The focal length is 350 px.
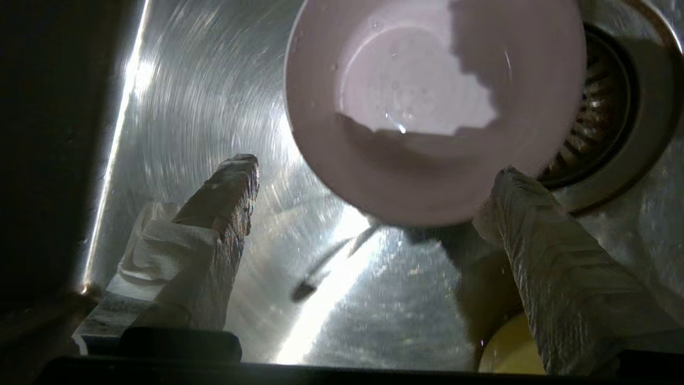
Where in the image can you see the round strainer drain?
(604, 123)

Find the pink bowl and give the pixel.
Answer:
(406, 101)

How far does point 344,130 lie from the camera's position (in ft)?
0.61

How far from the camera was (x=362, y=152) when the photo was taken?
0.607 ft

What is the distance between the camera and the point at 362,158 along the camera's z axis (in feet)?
0.60
